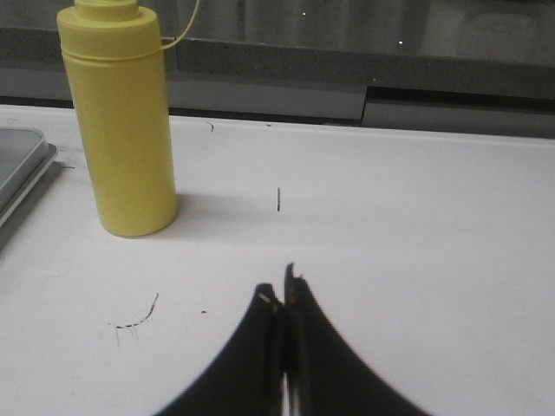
Please give distance of the spot at pixel (x=336, y=102) from the spot at pixel (x=81, y=37). Report lengths in cm. A rough figure will do. Digits only.
Answer:
33
Of the two, the spot at pixel (x=118, y=132) and the spot at pixel (x=30, y=146), which one is farther back?
Answer:
spot at pixel (x=30, y=146)
I'd like the distance from the camera to the spot at pixel (x=102, y=302). Report lengths in cm. A rough figure will do. Digits only.
Answer:
29
If I drew a straight line from the spot at pixel (x=30, y=146) to the spot at pixel (x=418, y=95), how long would it be? Report lengths in cm. A rough figure will do. Digits only.
Answer:
43
Which of the spot at pixel (x=81, y=37) or the spot at pixel (x=473, y=171) is the shorter distance from the camera?
Answer:
spot at pixel (x=81, y=37)
What's the z-distance of the spot at pixel (x=336, y=102) from the camera? Report lengths in cm. A rough figure will do. Digits only.
Answer:
53
